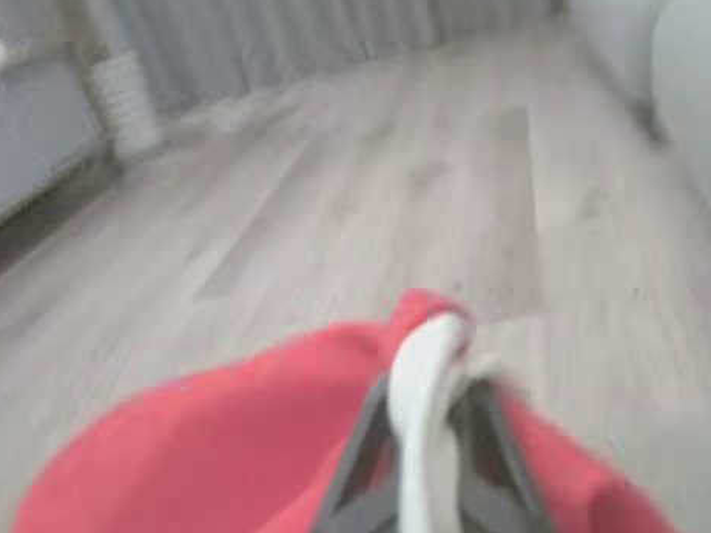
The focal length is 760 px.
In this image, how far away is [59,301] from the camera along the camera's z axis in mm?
1844

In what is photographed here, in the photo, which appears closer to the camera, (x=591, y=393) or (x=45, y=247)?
(x=591, y=393)

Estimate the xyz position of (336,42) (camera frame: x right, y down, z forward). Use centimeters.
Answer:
(-7.3, -101.5, 356.3)

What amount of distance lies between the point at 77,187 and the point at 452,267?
6.454ft

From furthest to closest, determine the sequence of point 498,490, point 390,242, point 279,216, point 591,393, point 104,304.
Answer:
point 279,216 > point 104,304 > point 390,242 > point 591,393 > point 498,490

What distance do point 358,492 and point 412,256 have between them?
4.564ft

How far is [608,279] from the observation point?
45.89 inches

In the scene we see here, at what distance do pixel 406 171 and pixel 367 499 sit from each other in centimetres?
188.3

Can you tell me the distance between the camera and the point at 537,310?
3.757 feet

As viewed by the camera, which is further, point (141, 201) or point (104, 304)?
point (141, 201)

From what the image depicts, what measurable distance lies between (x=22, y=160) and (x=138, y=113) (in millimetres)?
781

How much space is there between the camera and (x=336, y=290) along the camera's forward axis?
142.4 cm

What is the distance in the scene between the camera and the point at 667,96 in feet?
4.173

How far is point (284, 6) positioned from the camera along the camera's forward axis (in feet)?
11.625

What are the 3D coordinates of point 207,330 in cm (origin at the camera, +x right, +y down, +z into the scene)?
(-27.5, 12.3, 145.1)

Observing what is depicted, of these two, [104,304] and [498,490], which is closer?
[498,490]

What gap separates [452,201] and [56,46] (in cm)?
161.6

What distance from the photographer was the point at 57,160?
2.501m

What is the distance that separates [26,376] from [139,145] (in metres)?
1.700

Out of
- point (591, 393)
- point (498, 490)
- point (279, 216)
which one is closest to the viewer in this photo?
point (498, 490)

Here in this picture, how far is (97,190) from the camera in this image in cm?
276.9

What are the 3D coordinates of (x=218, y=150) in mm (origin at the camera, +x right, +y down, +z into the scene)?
(-475, -405, 2772)

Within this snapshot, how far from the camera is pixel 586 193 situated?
58.80 inches
